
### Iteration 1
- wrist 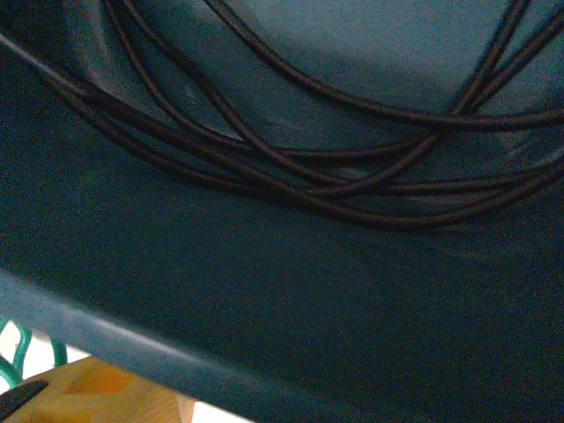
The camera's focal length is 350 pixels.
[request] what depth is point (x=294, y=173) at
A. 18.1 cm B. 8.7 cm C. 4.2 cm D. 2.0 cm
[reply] B. 8.7 cm
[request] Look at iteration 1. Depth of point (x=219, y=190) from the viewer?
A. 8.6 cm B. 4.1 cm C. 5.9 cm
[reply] A. 8.6 cm

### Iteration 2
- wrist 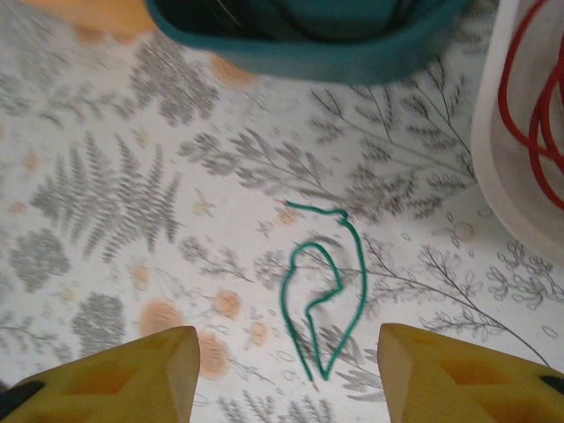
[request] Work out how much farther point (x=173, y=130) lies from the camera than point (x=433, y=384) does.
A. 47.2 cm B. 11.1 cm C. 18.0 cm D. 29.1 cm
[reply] C. 18.0 cm

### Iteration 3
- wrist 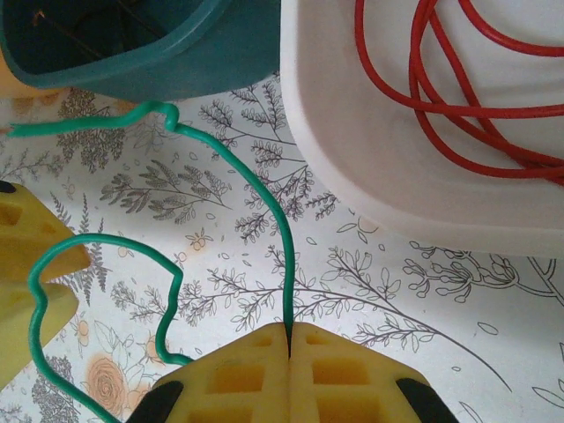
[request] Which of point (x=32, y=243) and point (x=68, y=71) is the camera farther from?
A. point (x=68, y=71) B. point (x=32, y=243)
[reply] A. point (x=68, y=71)
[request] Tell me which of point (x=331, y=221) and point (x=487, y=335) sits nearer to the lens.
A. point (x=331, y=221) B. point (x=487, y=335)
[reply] B. point (x=487, y=335)
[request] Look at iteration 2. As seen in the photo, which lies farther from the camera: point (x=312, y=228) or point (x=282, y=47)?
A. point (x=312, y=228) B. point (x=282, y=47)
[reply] A. point (x=312, y=228)
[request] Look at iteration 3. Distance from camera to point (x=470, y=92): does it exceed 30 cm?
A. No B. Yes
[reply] A. No

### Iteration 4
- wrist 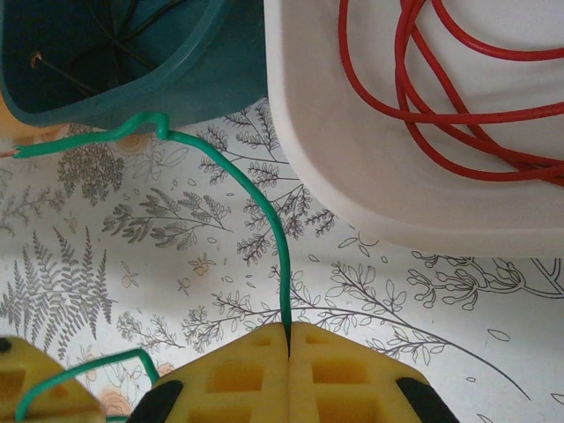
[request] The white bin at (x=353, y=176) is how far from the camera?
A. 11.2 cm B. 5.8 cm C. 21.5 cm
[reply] A. 11.2 cm
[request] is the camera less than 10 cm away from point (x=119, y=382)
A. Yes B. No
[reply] B. No
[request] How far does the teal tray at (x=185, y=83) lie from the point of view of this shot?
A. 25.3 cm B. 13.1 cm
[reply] B. 13.1 cm

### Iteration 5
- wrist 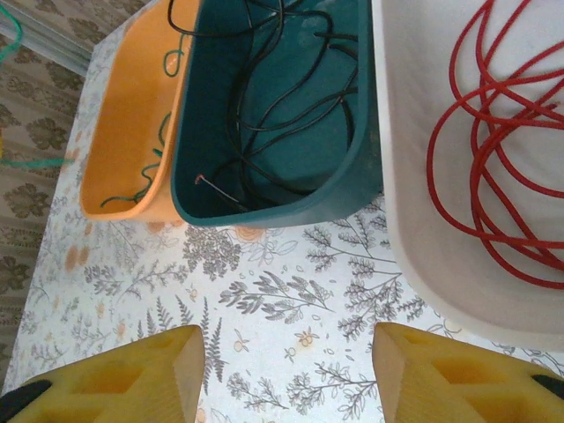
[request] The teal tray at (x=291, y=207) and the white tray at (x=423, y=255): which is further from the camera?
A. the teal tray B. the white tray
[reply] A. the teal tray
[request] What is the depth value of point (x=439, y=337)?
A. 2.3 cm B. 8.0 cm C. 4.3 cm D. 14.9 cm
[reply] B. 8.0 cm
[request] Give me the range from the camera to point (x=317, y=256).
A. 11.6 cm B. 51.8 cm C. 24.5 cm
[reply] C. 24.5 cm
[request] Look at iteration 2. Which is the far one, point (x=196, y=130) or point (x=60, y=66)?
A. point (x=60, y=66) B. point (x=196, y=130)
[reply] A. point (x=60, y=66)
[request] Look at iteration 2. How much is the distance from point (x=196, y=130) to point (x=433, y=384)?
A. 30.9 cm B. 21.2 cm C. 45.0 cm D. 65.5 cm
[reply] B. 21.2 cm
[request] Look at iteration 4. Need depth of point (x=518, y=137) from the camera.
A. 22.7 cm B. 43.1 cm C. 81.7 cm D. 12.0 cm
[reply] D. 12.0 cm
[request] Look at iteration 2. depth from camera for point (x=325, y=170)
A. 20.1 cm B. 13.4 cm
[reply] A. 20.1 cm
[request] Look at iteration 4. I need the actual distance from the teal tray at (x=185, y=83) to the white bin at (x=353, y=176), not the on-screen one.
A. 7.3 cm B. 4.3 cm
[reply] A. 7.3 cm
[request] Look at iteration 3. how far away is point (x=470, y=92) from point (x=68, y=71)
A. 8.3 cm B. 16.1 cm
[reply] B. 16.1 cm
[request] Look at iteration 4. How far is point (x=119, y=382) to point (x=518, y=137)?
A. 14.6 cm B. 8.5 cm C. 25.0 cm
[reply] C. 25.0 cm
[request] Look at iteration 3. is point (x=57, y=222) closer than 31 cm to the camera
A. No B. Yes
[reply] B. Yes
